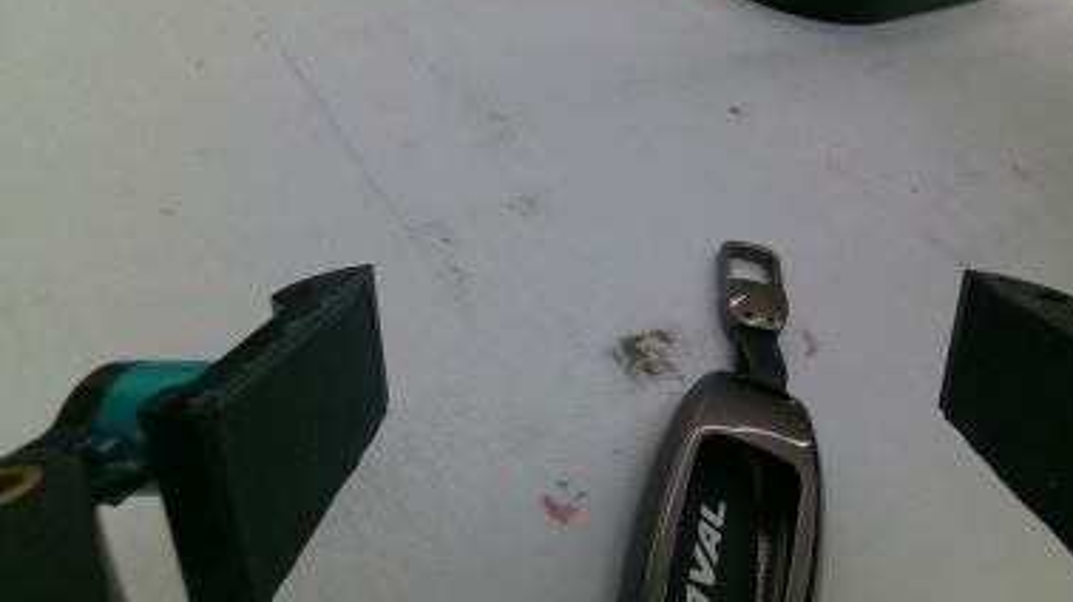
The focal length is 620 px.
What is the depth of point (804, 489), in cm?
14.7
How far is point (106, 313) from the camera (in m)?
0.164
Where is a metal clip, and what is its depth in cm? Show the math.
Location: (753, 308)
Opposite edges: (719, 289), (782, 289)
Span in pixels = 782 - 719 = 63 px
Actual span ≈ 2.2 cm
Depth = focal length · actual span / span in pixels = 620 · 2.2 / 63 = 21.7 cm
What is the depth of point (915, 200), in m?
0.273
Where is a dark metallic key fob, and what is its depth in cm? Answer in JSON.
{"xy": [725, 535], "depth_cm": 14.3}
